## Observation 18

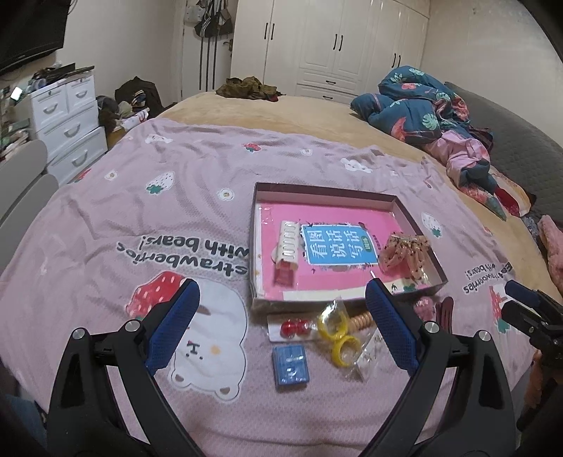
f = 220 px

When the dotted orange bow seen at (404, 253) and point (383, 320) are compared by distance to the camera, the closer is point (383, 320).
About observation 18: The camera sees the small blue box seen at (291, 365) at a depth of 6.9 inches.
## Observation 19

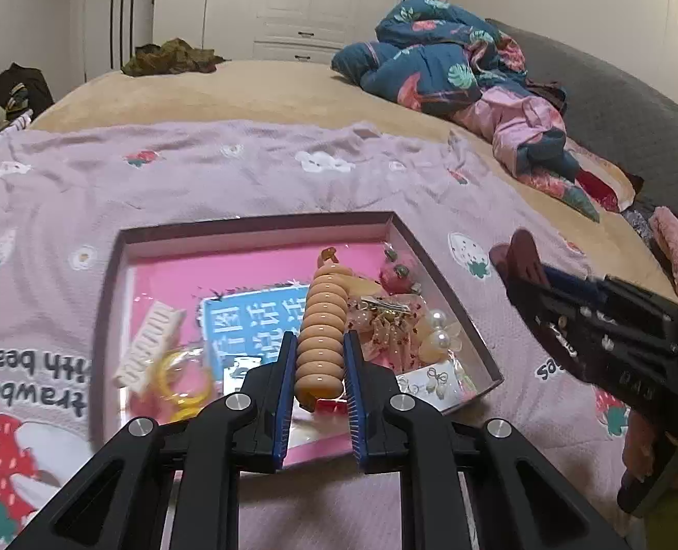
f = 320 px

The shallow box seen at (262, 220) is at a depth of 12.2 inches.
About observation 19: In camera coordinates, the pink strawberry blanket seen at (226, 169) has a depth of 16.0 inches.
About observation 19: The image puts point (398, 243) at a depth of 14.1 inches.
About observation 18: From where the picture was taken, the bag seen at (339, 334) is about 8.1 inches away.
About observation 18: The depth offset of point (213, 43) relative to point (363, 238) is 70.1 inches.
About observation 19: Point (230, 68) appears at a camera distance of 42.2 inches.
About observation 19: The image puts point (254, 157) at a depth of 17.3 inches.
